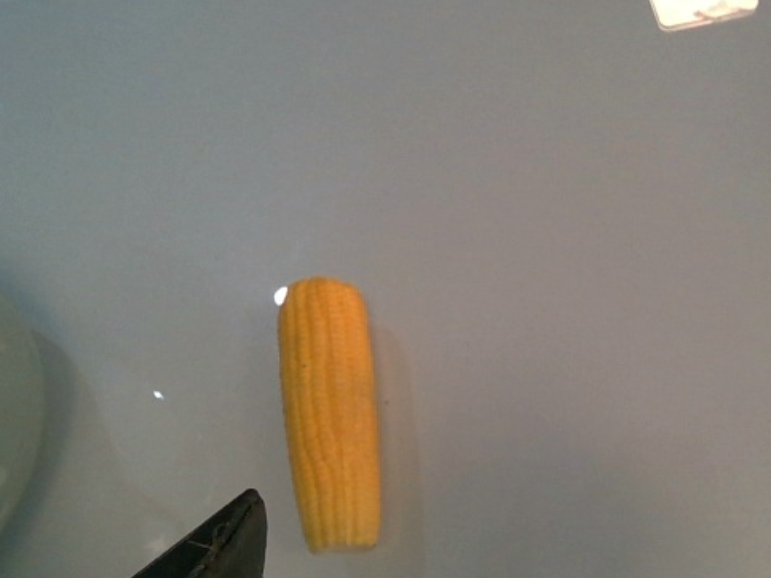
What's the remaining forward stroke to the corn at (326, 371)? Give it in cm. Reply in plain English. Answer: The forward distance from the fingertips along the gripper's axis to the corn at (326, 371) is 21.3 cm.
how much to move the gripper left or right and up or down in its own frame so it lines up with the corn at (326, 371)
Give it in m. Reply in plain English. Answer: To center the corn at (326, 371) on the tool axis, the gripper moves 0.086 m to the left and 0.095 m down.
